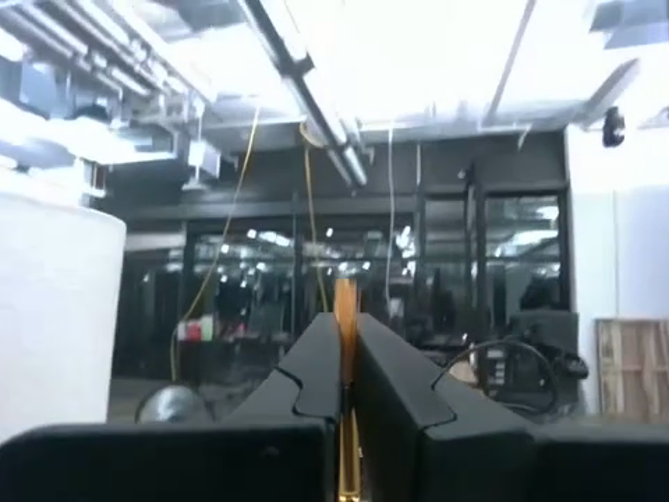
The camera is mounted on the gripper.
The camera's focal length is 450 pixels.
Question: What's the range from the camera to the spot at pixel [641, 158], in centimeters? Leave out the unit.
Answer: 373.5

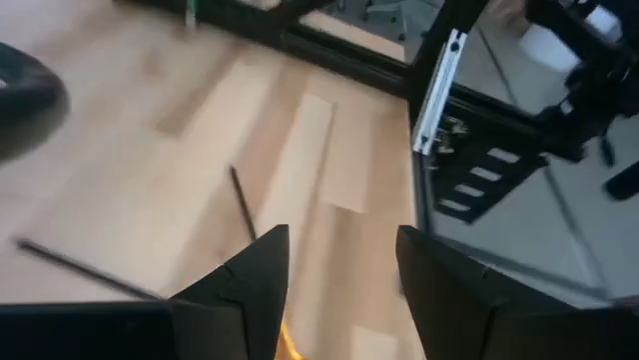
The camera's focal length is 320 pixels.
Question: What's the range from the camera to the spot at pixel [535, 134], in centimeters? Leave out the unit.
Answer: 47.8

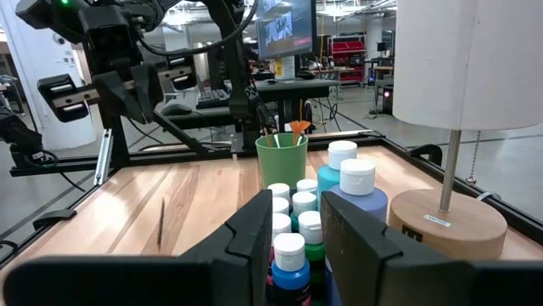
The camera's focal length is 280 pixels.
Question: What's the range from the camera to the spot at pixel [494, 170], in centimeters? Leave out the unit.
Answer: 230.1

